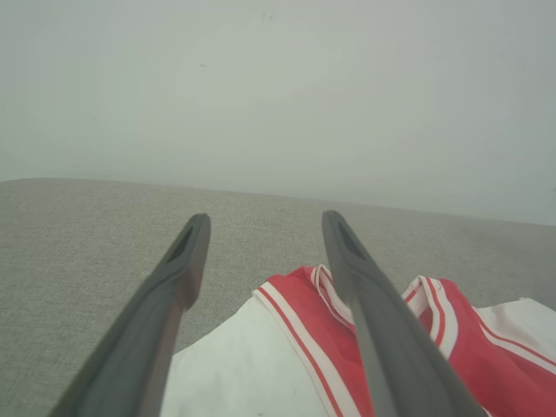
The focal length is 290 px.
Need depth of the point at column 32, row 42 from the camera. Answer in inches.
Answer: 18.7 inches
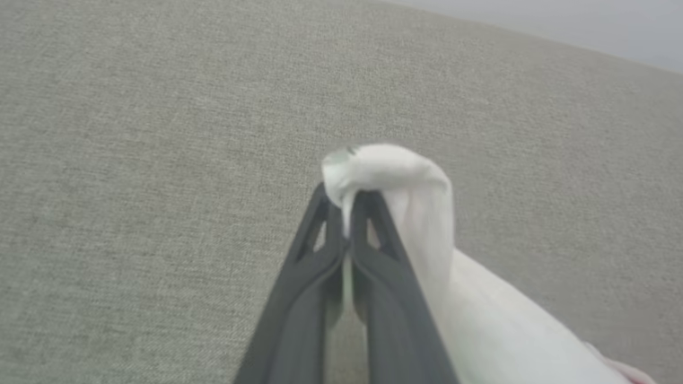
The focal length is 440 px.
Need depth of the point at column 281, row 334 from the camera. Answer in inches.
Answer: 2.6 inches
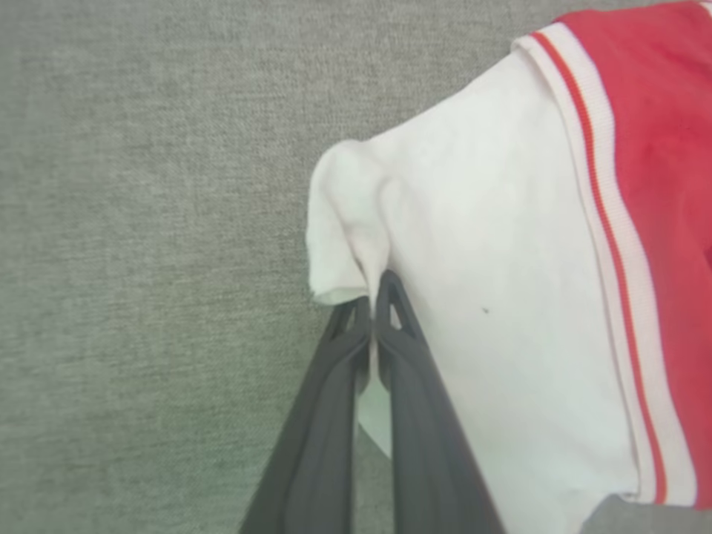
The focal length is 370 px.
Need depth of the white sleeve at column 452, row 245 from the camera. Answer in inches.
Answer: 4.4 inches
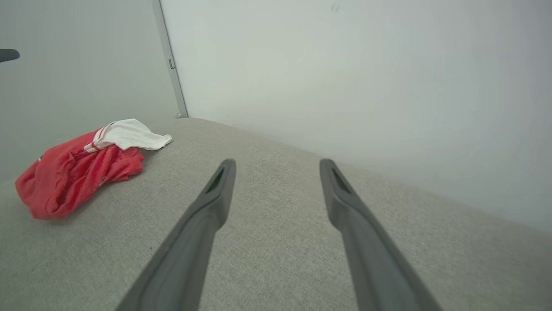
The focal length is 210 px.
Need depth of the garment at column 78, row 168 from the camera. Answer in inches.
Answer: 11.6 inches
